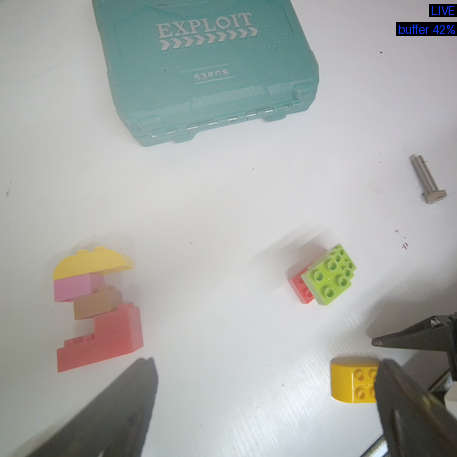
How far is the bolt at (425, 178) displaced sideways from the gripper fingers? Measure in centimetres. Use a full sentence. The lateral move that lines the hand up with the bolt at (425, 178) is 21.7cm right.
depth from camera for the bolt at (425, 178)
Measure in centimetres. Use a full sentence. The bolt at (425, 178) appears at a camera distance of 34.8cm.
